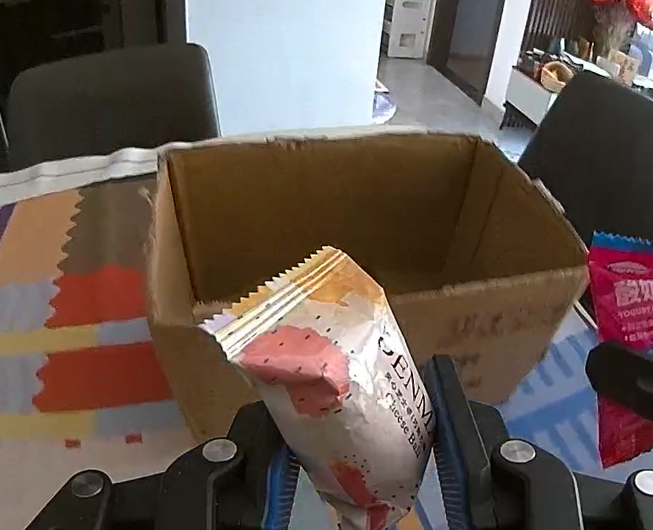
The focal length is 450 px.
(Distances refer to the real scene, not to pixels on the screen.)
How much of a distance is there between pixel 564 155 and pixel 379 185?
56.0 centimetres

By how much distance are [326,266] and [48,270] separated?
416 mm

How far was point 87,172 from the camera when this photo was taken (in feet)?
1.77

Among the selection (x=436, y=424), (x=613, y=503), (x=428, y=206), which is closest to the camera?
(x=613, y=503)

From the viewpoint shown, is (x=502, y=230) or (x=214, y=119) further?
(x=214, y=119)

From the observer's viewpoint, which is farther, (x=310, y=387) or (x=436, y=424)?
(x=436, y=424)

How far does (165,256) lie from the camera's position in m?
0.24

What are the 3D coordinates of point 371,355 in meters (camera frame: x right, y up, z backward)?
(0.009, -0.018, -0.087)

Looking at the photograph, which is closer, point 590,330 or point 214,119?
point 590,330

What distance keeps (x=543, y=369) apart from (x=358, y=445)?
0.32m

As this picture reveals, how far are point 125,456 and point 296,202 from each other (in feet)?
0.73

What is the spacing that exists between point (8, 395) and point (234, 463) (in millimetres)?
340

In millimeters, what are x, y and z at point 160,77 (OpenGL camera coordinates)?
(-274, 299, -650)

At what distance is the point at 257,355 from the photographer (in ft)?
0.26

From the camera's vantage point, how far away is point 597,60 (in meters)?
2.10

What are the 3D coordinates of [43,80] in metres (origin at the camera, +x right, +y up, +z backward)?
(-0.478, 0.299, -0.597)

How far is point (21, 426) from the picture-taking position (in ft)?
0.91

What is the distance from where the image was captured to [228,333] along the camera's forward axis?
81 mm

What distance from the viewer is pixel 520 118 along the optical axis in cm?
233.7

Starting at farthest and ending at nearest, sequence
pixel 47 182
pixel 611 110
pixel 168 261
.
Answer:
pixel 611 110, pixel 47 182, pixel 168 261

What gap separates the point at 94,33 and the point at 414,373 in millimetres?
3447

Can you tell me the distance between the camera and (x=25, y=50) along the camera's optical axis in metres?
2.49

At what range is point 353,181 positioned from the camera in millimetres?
320
